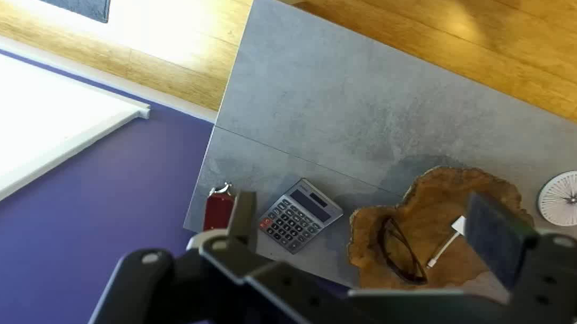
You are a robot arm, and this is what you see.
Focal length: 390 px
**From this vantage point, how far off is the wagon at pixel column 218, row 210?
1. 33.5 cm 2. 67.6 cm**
2

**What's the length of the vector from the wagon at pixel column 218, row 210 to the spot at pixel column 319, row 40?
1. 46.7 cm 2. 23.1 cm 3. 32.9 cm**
3

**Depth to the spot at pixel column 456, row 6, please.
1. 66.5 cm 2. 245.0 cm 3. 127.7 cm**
3

